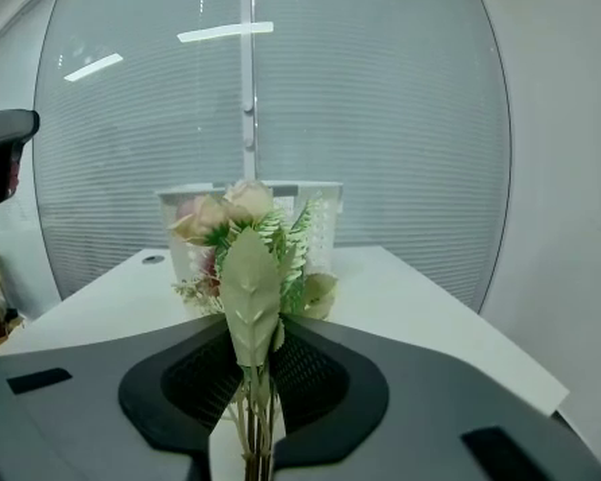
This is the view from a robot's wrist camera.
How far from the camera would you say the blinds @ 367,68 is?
49.8 cm
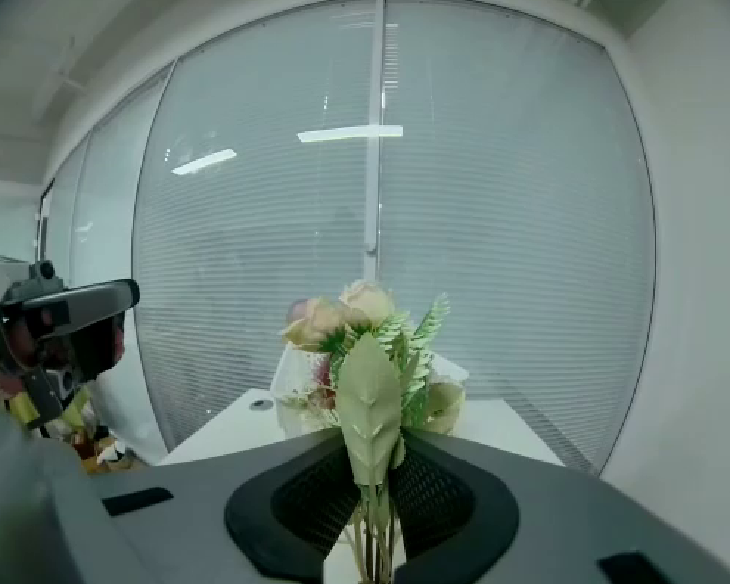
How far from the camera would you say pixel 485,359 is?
56.2 cm
